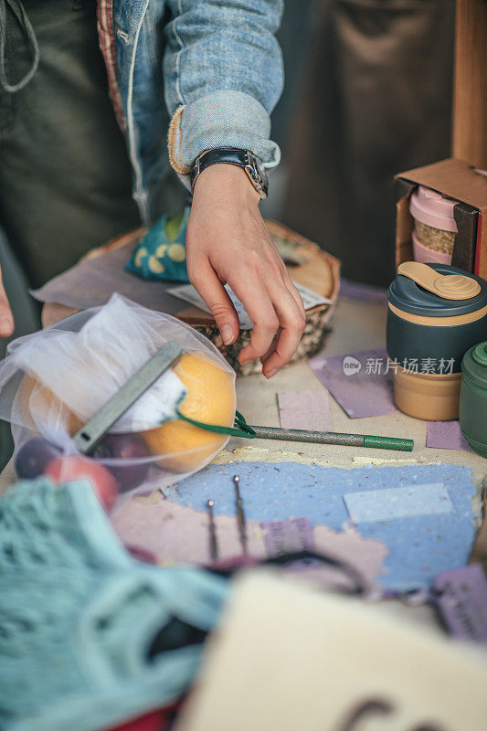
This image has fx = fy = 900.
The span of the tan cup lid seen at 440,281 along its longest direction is 74 mm.
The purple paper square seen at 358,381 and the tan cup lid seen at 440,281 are 152 mm apart.
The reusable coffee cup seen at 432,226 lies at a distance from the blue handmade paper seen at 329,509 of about 299 mm.
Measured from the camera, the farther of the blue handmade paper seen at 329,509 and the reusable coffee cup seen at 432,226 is the reusable coffee cup.
